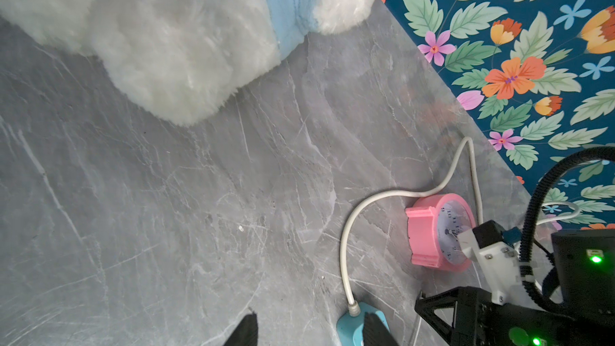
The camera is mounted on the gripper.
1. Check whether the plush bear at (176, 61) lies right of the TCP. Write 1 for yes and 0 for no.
0
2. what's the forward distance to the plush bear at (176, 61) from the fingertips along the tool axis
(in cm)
~7.8 cm.
